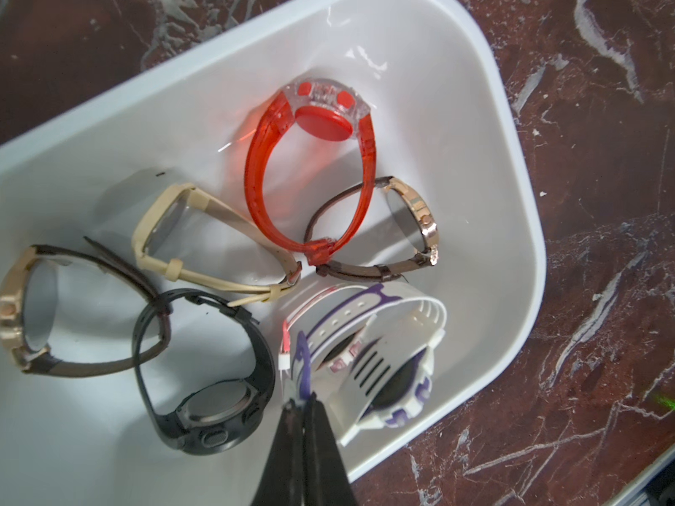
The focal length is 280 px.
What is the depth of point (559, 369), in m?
0.232
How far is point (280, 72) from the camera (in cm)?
11.8
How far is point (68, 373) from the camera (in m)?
0.126
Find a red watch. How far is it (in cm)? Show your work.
Position in the image: (326, 108)
Opposite edges: (250, 145), (372, 191)
Span in the image = √((372 - 250)² + (191 - 145)²) = 130 px
True span ≈ 6.3 cm
Distance = focal length × true span / span in the image = 280 × 6.3 / 130 = 13.6 cm
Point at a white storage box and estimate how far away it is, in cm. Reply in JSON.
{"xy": [6, 436], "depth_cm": 11.6}
